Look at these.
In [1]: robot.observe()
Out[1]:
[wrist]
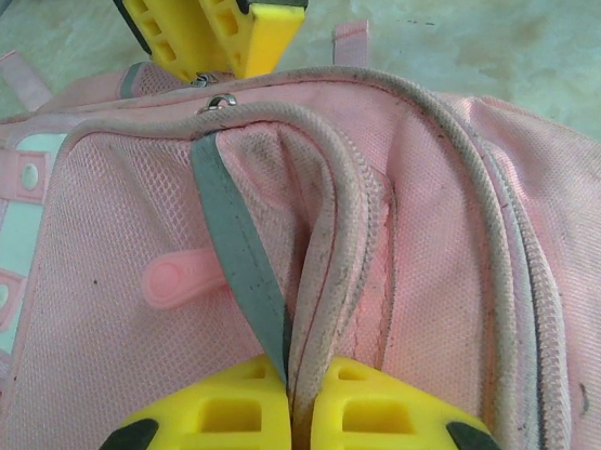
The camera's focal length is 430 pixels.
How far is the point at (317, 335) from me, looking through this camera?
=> Close to 81 millimetres.
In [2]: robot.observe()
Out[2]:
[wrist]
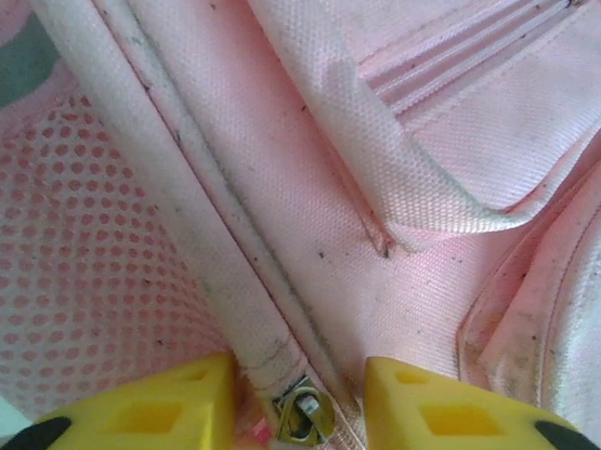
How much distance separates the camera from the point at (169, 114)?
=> That's 75 millimetres.
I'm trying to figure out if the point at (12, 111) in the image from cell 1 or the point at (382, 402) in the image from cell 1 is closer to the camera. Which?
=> I'd say the point at (382, 402) in the image from cell 1.
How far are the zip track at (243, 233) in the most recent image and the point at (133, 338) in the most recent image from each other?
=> About 32 millimetres.
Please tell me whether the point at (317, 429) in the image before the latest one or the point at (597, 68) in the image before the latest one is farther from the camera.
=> The point at (597, 68) in the image before the latest one is the farther one.
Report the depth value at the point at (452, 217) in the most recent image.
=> About 92 millimetres.
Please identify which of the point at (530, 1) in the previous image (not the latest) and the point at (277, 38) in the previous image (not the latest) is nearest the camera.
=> The point at (277, 38) in the previous image (not the latest) is closest.
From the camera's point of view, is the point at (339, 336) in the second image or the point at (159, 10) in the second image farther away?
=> The point at (339, 336) in the second image, by depth.
